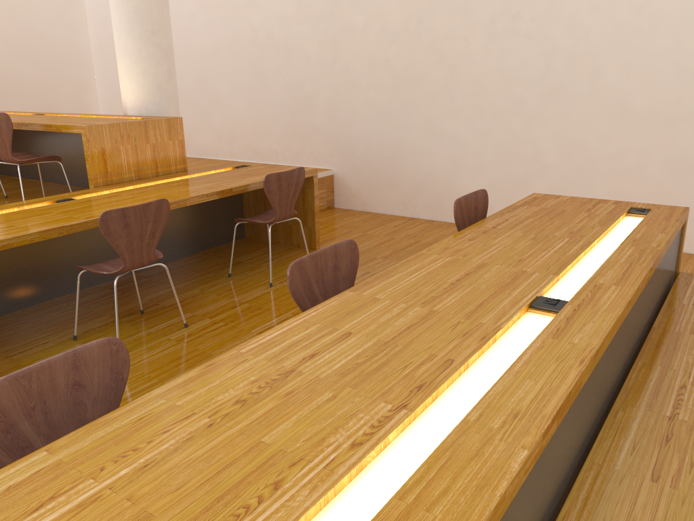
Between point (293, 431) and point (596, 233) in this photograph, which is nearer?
point (293, 431)

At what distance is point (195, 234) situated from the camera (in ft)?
14.6

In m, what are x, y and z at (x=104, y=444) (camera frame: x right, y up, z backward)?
(-0.45, -0.34, -1.12)

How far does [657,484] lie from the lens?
1.46m

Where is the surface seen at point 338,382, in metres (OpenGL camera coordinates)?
(-0.02, -0.27, -1.33)

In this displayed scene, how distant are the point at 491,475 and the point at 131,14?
14.3 feet

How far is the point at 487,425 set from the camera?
3.79 feet

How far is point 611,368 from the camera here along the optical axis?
1.76 m

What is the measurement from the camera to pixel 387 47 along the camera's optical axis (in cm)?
515

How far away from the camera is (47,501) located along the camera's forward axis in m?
0.97

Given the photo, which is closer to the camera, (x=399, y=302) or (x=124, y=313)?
(x=399, y=302)

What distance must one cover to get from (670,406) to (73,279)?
10.7ft

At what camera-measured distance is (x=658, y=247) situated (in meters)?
2.26

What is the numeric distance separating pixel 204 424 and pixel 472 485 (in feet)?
1.72

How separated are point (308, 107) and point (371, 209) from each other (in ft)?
3.85

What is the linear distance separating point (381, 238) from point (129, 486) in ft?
12.7

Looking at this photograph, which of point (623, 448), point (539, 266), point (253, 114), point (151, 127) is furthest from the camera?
point (253, 114)

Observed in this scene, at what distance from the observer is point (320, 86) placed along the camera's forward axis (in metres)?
5.65

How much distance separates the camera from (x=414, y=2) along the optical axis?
491cm

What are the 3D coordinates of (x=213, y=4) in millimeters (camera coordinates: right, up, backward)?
(-1358, 2609, -6128)

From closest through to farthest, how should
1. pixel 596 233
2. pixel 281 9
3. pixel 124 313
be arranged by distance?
pixel 596 233 → pixel 124 313 → pixel 281 9

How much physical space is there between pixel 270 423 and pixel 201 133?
5987 millimetres

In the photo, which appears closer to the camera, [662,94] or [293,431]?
[293,431]
